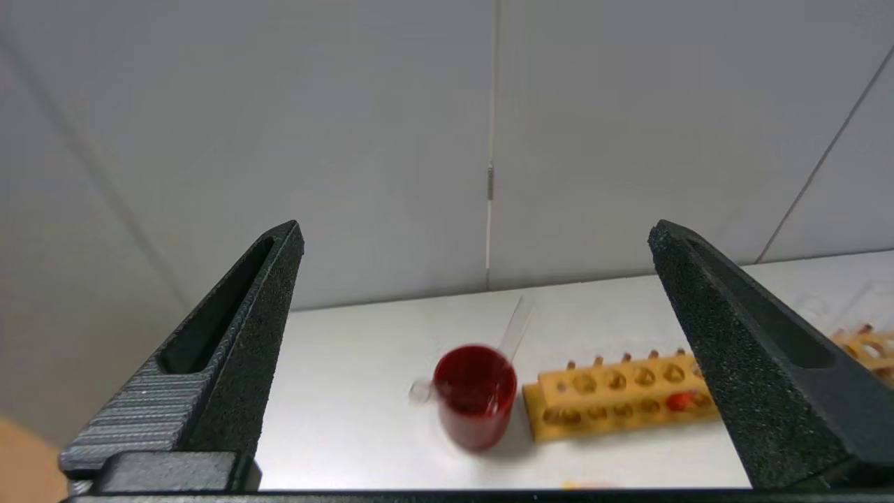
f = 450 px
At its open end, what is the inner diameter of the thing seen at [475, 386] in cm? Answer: 7.5 centimetres
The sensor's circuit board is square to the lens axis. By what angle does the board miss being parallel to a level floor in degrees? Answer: 45°
